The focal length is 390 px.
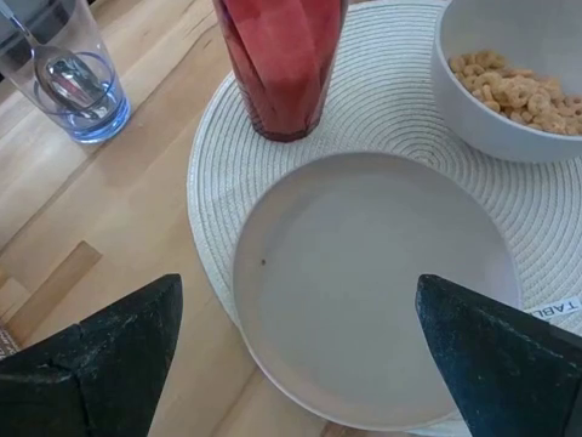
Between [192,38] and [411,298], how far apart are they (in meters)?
0.308

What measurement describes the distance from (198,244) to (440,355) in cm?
22.3

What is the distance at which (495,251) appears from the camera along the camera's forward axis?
0.274 m

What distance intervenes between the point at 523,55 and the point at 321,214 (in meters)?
0.214

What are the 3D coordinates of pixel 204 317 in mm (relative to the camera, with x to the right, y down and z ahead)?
(-61, 70, 272)

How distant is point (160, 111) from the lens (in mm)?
343

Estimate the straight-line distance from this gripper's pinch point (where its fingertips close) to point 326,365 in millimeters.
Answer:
166

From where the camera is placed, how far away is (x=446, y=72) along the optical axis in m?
0.262

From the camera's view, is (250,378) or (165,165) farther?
(165,165)

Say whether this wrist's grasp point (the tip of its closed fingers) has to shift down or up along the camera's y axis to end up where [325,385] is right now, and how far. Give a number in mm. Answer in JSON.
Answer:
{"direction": "down", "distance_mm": 86}

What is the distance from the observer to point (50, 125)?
1.109 feet

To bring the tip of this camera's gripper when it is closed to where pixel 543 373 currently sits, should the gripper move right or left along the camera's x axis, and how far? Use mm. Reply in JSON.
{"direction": "right", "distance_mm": 39}

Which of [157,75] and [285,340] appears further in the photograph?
[157,75]

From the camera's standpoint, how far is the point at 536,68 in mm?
333

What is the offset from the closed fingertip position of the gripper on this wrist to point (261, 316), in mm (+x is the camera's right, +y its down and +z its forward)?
(-23, 47, 158)

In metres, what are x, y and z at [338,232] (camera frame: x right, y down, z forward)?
(0.035, 0.010, 0.292)

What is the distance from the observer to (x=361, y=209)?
29.8 cm

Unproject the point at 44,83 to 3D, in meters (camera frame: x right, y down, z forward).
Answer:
(-0.173, -0.095, 0.264)

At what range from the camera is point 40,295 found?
278 millimetres

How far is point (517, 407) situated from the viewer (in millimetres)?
73

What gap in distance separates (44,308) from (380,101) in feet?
1.023

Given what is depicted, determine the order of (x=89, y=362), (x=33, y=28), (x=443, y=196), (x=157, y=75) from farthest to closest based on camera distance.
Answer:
(x=157, y=75), (x=443, y=196), (x=33, y=28), (x=89, y=362)

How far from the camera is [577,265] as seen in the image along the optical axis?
285 millimetres

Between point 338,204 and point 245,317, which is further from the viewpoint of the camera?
point 338,204

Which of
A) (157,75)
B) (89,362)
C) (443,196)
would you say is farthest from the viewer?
(157,75)

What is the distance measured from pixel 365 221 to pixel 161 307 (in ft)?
0.734

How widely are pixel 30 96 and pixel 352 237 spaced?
25.6 cm
